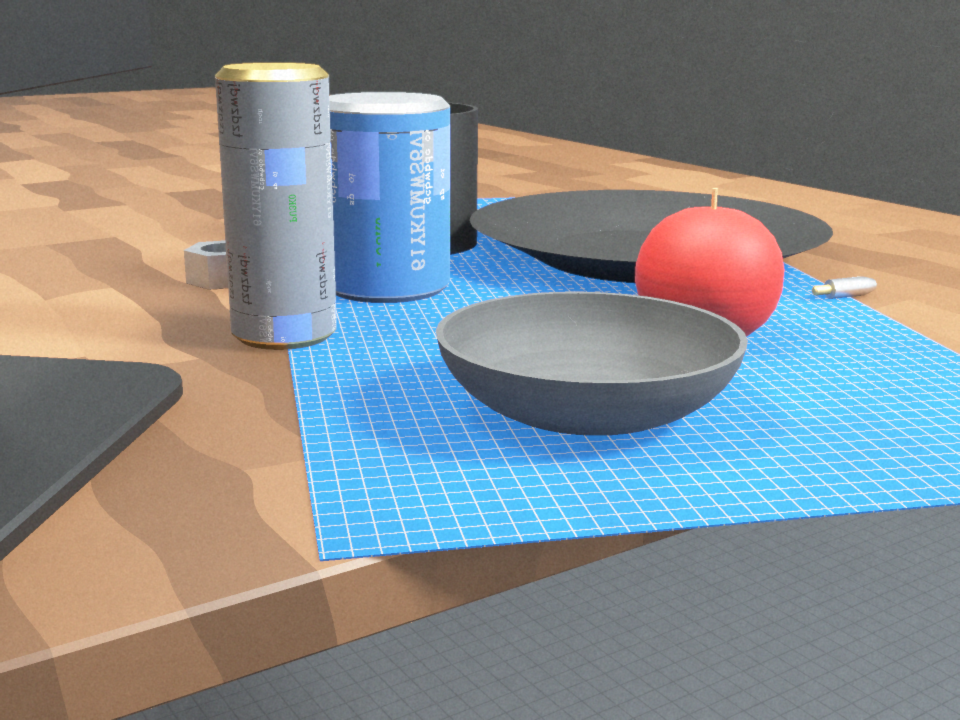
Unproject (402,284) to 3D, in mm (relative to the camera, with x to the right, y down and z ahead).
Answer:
(-43, -42, 648)

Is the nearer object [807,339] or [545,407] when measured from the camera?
[545,407]

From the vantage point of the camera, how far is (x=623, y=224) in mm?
833

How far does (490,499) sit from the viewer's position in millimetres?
411

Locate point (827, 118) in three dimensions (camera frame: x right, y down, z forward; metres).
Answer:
(1.016, -0.706, 3.395)

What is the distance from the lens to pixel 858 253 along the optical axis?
30.86 inches

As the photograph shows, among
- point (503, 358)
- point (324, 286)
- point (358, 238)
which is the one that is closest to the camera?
point (503, 358)

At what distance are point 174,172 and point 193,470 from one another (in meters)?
0.702

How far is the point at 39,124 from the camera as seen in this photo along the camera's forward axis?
140.9 centimetres

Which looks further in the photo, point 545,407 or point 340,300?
point 340,300

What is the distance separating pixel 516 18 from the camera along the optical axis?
383.5cm

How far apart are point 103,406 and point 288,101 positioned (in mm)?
164

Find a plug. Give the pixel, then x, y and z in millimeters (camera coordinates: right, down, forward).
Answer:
(845,287), at (209, -42, 665)

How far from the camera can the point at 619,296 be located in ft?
1.769

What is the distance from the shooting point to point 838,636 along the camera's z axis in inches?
70.80

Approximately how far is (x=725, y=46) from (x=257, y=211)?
10.466 ft

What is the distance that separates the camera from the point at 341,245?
647 mm

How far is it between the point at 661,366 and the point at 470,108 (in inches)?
12.97
